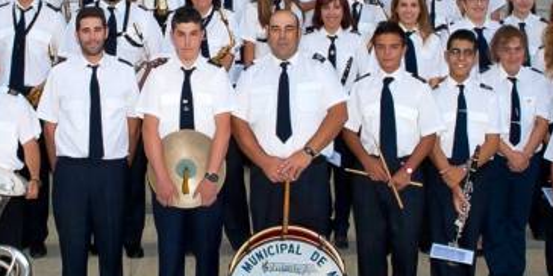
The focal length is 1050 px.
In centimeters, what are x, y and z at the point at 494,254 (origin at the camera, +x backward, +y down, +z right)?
(-729, 79, 149)

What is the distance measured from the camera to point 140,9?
7.43 m

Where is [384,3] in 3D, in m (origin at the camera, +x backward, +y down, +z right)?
(-8.47, -1.08, 0.86)

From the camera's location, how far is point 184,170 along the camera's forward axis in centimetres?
608

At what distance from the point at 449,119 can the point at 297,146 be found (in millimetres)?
1035

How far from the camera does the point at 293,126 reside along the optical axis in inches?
247

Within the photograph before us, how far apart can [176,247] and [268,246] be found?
72cm

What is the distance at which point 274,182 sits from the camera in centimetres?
626

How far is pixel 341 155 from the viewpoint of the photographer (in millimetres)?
7081

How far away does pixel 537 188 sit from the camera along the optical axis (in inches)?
302

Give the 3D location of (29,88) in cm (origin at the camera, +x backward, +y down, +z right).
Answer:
(-724, -34, -173)

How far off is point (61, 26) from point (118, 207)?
5.81 feet

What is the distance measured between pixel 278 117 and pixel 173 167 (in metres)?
0.70

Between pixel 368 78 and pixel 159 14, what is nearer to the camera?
pixel 368 78

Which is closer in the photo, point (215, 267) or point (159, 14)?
point (215, 267)

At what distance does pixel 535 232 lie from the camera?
8.40 meters

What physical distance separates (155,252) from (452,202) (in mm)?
2365

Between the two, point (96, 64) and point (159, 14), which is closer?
point (96, 64)

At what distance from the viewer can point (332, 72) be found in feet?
20.8

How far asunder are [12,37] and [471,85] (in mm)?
3154

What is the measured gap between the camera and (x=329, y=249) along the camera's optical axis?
582 centimetres
